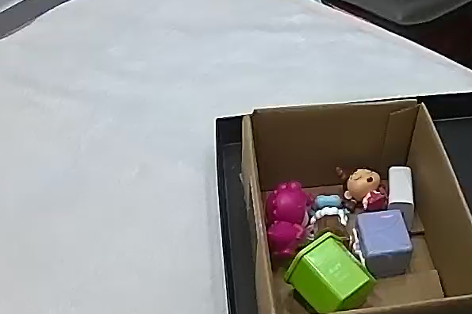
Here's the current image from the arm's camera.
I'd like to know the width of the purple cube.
4.1 cm
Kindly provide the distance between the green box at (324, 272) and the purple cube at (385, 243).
6.2 cm
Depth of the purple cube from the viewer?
45.9 cm
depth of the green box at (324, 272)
42.6 cm
